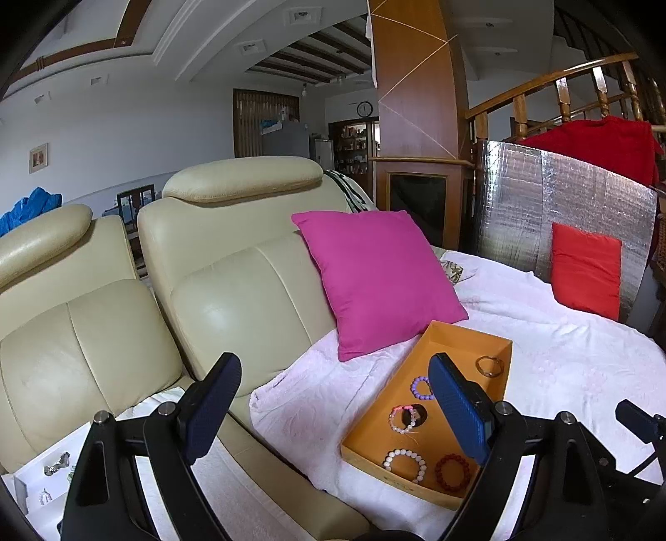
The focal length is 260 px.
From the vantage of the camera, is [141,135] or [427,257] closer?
[427,257]

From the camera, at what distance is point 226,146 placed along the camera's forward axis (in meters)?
3.644

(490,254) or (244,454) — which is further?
(490,254)

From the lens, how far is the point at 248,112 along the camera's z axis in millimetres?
3721

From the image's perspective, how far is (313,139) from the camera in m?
4.372

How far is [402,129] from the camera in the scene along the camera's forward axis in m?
0.961

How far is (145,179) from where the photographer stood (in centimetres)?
275.3

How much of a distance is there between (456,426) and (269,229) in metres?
0.666

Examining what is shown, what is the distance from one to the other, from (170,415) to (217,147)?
4577 mm

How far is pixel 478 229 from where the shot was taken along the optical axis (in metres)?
1.113

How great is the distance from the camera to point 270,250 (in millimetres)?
609

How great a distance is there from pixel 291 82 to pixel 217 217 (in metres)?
5.167

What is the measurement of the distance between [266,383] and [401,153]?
1047mm

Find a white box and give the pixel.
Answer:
[41, 479]

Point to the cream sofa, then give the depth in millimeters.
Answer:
(233, 291), 519 millimeters

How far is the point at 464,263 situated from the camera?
31.96 inches

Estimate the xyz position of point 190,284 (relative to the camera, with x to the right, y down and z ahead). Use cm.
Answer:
(-30.7, -0.1, 49.2)

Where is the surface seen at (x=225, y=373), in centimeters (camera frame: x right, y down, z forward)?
(-4.8, 4.0, 10.3)

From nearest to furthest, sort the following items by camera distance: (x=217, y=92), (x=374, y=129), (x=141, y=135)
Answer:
(x=141, y=135), (x=217, y=92), (x=374, y=129)
